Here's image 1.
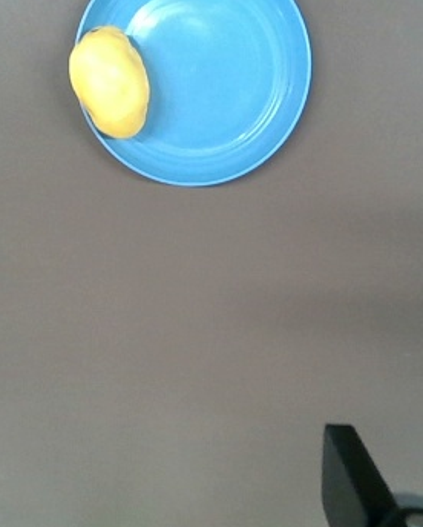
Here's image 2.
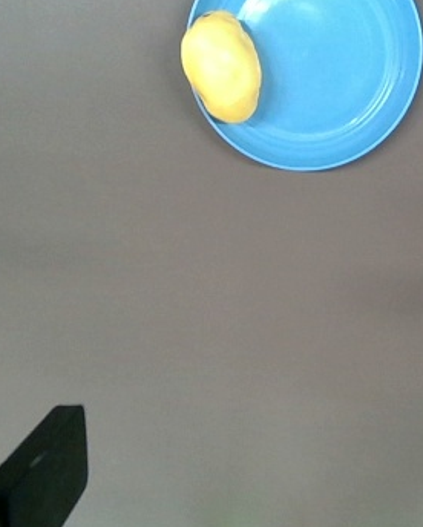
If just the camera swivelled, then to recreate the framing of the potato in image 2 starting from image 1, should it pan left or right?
Left
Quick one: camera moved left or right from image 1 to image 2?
Left
